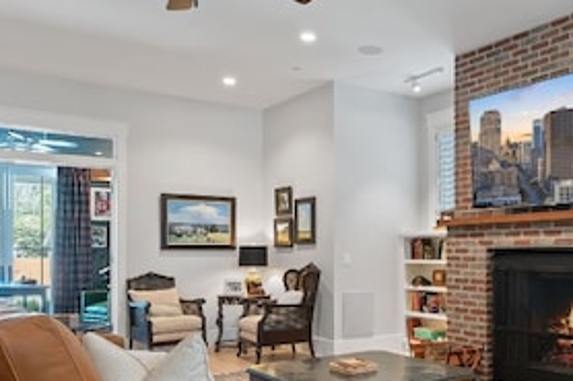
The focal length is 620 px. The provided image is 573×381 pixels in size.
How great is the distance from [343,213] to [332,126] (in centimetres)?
92

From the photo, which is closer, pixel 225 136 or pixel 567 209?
pixel 567 209

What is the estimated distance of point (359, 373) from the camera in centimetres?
332

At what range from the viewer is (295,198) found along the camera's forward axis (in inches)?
291

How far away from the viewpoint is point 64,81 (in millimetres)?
7278

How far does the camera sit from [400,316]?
22.4ft

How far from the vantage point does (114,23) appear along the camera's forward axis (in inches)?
214

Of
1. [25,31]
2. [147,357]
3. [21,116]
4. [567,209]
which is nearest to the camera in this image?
[147,357]

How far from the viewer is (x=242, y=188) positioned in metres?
8.02

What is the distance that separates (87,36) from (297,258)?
121 inches

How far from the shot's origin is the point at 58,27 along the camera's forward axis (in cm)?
563

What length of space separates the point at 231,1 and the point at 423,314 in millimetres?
3765

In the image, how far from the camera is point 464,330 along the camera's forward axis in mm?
5177

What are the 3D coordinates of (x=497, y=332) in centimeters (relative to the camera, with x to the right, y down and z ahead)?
(177, 119, 491)

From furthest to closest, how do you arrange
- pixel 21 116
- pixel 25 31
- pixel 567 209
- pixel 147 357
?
1. pixel 21 116
2. pixel 25 31
3. pixel 567 209
4. pixel 147 357

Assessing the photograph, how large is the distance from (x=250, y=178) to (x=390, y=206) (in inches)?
77.4

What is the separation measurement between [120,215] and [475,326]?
4152mm

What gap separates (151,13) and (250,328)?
3039mm

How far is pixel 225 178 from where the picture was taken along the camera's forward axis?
794 cm

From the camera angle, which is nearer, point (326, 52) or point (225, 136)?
point (326, 52)

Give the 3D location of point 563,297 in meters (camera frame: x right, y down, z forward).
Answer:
(2.12, 0.81, 4.42)

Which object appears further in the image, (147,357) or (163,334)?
(163,334)

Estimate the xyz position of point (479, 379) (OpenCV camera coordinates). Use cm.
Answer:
(162, 160, 492)
